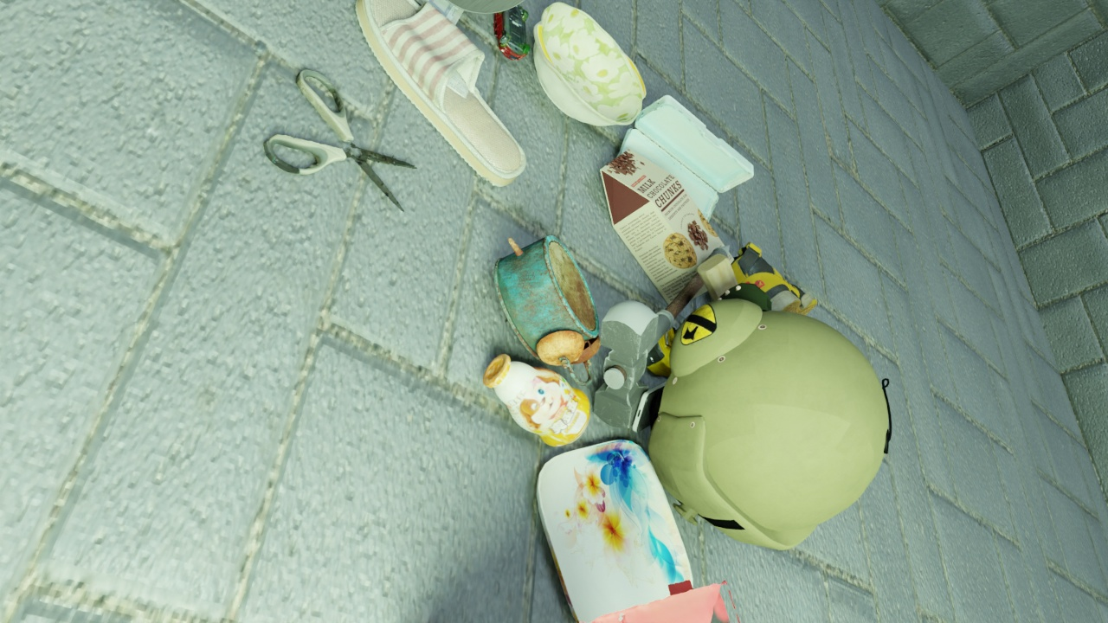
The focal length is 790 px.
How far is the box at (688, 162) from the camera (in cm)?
114.4
